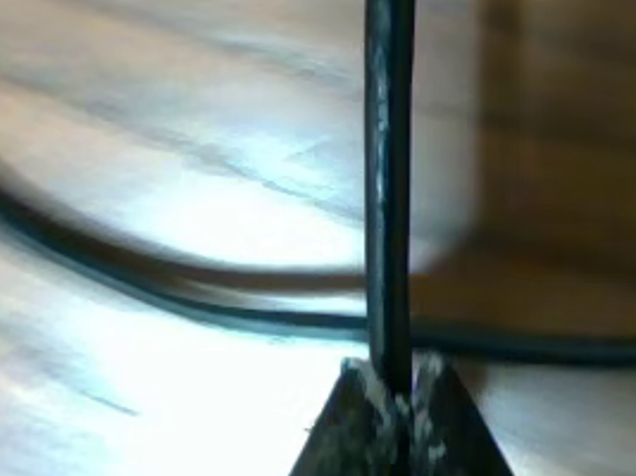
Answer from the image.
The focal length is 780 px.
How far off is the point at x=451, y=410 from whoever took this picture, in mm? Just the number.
82
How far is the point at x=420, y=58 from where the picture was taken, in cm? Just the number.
9.6
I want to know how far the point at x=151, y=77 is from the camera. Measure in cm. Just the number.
10.8
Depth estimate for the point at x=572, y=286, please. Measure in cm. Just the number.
10.0
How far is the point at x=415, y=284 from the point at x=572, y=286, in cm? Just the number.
2.1
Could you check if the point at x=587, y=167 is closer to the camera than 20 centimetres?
yes
